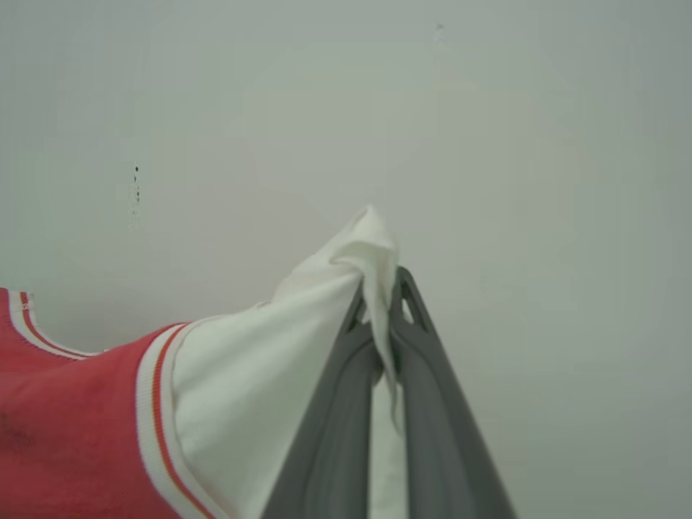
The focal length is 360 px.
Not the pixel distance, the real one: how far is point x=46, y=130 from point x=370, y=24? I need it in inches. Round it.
Roughly 15 in

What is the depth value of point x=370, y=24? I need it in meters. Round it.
Roughly 0.34 m

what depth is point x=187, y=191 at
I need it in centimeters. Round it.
Roughly 39 cm

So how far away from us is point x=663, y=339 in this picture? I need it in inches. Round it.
Roughly 11 in

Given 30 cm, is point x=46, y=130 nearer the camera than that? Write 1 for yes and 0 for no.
0

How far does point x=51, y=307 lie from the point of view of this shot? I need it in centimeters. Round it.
Roughly 44 cm

